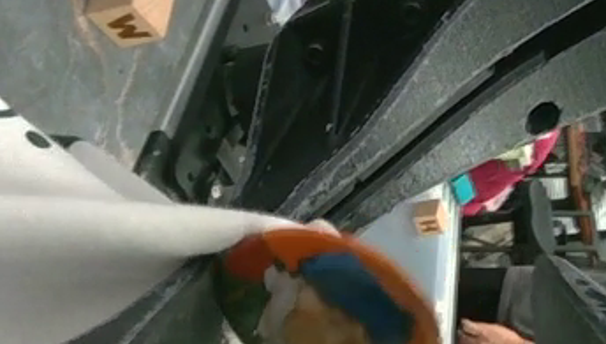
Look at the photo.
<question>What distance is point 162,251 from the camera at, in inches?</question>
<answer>5.3 in</answer>
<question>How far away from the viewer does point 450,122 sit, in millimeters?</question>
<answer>167 mm</answer>
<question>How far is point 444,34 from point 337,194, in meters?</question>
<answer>0.041 m</answer>
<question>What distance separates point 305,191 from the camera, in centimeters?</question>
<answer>16.2 cm</answer>
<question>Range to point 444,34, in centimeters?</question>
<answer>16.1 cm</answer>
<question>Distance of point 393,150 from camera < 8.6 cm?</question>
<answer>no</answer>
